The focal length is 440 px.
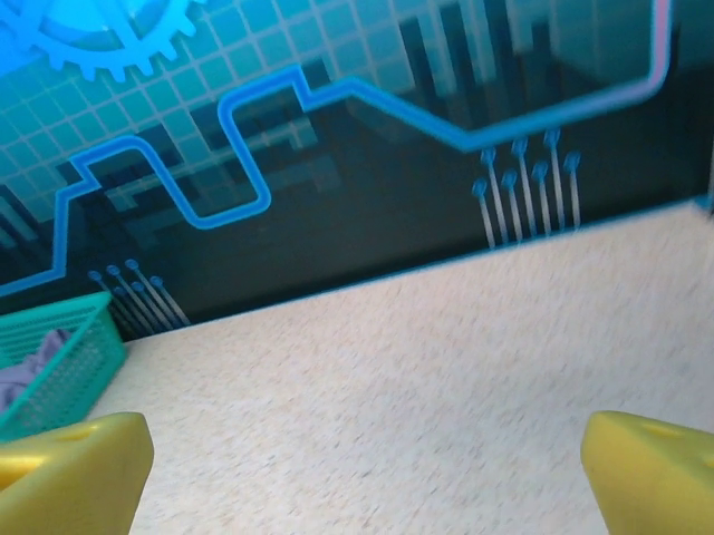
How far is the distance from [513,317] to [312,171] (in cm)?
29.8

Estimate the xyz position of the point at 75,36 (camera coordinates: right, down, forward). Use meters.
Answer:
(-0.314, -0.262, 0.479)

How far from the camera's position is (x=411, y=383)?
456 millimetres

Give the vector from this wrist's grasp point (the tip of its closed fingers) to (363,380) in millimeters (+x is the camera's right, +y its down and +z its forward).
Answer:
(4, 85, 389)

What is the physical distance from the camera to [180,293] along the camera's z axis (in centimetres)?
68.9

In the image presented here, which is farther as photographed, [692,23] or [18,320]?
[18,320]

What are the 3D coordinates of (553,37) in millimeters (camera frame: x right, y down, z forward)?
(201, -242, 445)

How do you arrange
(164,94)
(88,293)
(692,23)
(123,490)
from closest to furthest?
(123,490), (692,23), (164,94), (88,293)

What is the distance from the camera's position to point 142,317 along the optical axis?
0.726 m

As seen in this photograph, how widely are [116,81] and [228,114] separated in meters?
0.133

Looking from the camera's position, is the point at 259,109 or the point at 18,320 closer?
the point at 259,109

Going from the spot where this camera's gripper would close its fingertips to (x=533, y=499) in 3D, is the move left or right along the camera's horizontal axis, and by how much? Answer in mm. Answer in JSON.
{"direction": "right", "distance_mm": 131}

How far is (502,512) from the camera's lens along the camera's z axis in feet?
1.079

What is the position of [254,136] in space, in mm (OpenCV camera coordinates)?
(-127, -166, 532)

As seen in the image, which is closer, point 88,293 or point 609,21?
point 609,21

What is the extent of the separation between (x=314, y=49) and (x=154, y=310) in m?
0.484

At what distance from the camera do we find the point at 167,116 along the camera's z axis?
1.723ft

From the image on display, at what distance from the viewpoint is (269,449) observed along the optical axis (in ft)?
1.486

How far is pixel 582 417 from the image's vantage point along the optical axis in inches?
14.31

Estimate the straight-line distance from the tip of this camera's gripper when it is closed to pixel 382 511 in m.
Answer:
0.316

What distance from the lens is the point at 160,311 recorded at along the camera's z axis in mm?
715

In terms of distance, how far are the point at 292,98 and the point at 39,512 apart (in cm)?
49.9

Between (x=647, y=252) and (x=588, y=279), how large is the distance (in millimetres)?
73

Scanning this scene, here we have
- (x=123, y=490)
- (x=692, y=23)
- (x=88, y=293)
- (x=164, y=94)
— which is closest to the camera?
(x=123, y=490)

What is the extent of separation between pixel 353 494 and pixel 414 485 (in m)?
0.056

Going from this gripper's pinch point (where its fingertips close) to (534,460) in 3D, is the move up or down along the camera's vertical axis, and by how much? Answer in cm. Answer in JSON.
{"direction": "down", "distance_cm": 11.8}

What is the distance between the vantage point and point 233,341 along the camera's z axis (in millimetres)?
628
